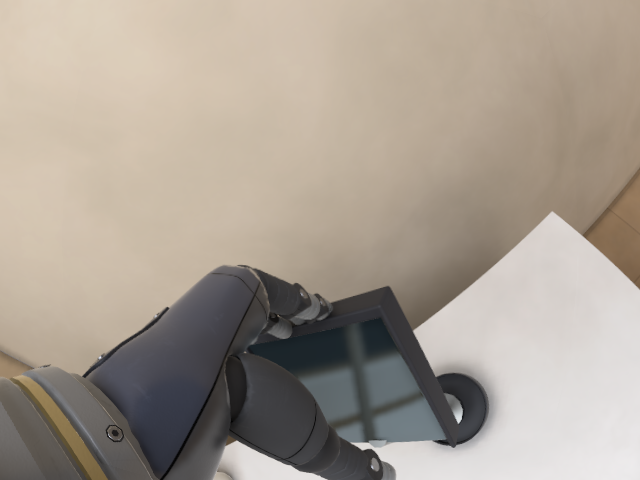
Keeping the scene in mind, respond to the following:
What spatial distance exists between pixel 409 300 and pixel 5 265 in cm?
107.1

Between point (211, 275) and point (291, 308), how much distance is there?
5.6 centimetres

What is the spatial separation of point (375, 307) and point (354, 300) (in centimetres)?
2.5

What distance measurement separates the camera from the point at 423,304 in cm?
97.1

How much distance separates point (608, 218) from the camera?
40.67 inches

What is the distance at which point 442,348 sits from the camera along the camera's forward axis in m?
0.488

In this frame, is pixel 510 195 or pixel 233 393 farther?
pixel 510 195

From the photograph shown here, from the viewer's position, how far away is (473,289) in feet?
1.659

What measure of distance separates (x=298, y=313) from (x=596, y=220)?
151.5 centimetres

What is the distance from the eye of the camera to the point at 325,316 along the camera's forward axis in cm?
20.8

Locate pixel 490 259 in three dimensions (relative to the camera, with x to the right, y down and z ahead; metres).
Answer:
(0.542, 0.062, 0.946)

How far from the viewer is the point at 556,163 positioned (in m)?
0.785

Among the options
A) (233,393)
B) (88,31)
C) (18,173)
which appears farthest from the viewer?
(18,173)

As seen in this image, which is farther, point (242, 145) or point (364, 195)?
point (364, 195)

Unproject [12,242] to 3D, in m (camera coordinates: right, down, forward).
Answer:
(-0.645, 0.005, 0.473)

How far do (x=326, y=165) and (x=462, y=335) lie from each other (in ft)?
1.261

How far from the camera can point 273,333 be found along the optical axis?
0.711 feet

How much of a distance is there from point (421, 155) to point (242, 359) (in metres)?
0.636

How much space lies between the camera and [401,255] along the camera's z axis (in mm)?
807

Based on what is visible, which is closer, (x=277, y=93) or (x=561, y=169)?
(x=277, y=93)

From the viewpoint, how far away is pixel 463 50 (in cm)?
52.4

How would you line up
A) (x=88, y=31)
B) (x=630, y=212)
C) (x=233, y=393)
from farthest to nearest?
(x=630, y=212)
(x=88, y=31)
(x=233, y=393)

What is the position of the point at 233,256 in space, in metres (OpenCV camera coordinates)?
(-0.179, 0.034, 0.664)
